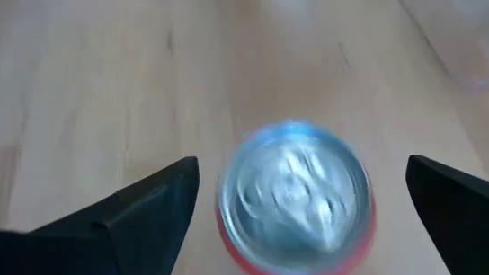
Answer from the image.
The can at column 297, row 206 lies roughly 1 centimeter from the fingertips.
